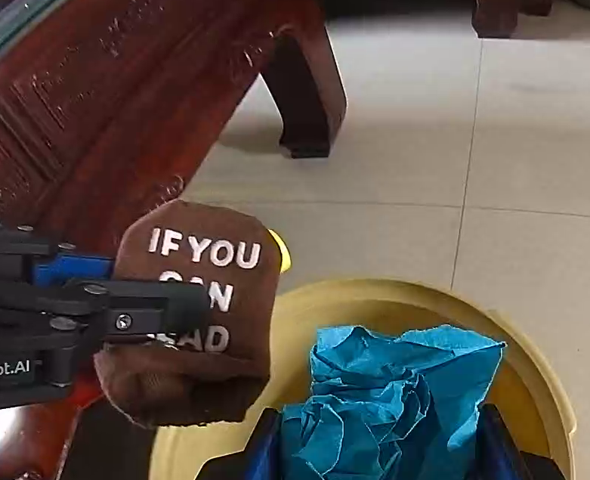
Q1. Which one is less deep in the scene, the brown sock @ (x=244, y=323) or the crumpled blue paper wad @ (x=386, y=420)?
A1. The crumpled blue paper wad

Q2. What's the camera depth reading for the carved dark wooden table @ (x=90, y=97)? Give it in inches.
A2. About 15.7 inches

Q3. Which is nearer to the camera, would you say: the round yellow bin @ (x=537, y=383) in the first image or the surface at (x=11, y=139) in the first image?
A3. The round yellow bin @ (x=537, y=383) in the first image

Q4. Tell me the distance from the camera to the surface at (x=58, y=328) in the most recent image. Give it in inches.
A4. About 4.0 inches

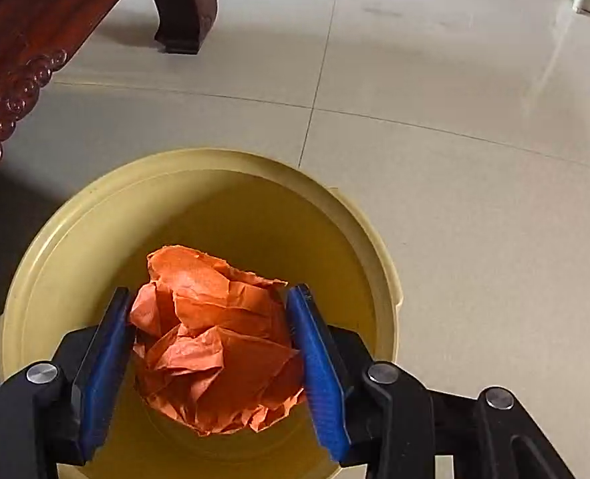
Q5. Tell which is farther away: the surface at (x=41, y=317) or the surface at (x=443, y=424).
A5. The surface at (x=41, y=317)

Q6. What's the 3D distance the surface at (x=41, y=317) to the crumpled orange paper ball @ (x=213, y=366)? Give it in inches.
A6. About 10.6 inches

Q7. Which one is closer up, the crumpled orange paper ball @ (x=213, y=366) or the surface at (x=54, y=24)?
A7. The crumpled orange paper ball @ (x=213, y=366)

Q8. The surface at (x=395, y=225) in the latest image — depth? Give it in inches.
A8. About 23.6 inches

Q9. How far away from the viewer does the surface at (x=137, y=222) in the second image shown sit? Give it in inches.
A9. About 13.8 inches

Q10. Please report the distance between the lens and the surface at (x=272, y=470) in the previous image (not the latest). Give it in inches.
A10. About 3.9 inches

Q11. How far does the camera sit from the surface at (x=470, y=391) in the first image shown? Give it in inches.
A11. About 3.8 inches

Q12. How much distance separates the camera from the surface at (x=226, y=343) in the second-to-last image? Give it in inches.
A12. About 6.5 inches

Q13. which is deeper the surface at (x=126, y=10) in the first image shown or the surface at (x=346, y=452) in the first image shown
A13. The surface at (x=126, y=10) in the first image shown

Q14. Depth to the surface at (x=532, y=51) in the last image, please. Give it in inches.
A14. About 30.7 inches

